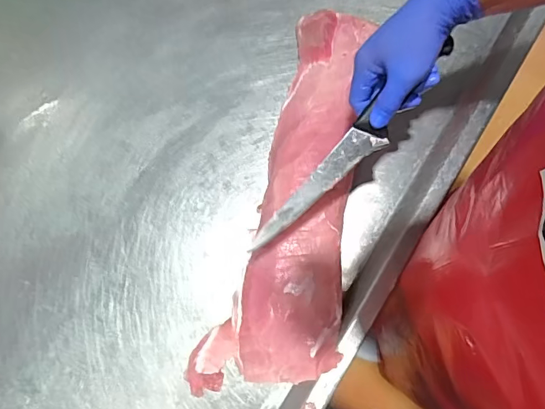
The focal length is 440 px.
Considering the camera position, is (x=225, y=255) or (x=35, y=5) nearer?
(x=225, y=255)

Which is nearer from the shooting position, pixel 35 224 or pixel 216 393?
pixel 216 393

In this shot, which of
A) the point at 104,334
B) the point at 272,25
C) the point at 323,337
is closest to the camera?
the point at 323,337

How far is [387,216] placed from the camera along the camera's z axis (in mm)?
627

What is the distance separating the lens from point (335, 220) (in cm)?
59.5

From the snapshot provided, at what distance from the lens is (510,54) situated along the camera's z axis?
0.636m

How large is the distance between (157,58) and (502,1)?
50.4 centimetres

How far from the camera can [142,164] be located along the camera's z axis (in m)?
0.686

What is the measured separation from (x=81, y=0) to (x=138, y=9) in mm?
100

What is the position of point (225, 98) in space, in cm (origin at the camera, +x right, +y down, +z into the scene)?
(-7.2, -16.5, 70.2)

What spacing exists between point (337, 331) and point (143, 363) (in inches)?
10.87

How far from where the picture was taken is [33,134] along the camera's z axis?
0.708 meters

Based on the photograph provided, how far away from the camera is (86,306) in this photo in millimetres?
643

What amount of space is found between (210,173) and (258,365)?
0.944 feet

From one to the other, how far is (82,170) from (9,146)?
12.6 cm

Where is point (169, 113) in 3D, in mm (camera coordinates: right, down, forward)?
(-161, -142, 702)

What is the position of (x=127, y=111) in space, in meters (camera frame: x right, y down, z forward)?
(-0.227, -0.145, 0.709)

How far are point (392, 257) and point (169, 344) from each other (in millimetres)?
334

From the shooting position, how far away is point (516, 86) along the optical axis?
601 mm

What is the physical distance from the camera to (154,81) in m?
0.710

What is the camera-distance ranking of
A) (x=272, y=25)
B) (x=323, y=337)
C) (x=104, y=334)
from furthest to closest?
(x=272, y=25)
(x=104, y=334)
(x=323, y=337)

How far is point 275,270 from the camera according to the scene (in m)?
0.570

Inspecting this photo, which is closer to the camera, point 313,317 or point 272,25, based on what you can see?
point 313,317
